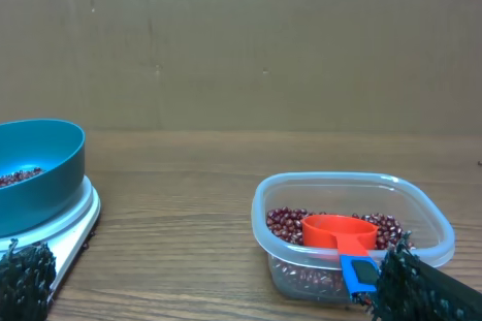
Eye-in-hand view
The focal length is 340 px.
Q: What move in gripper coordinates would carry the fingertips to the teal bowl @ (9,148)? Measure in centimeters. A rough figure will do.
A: It's 26 centimeters to the left, 11 centimeters down and 30 centimeters forward in the gripper's frame.
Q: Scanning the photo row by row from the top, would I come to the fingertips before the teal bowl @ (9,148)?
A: No.
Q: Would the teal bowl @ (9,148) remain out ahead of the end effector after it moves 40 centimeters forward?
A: No.
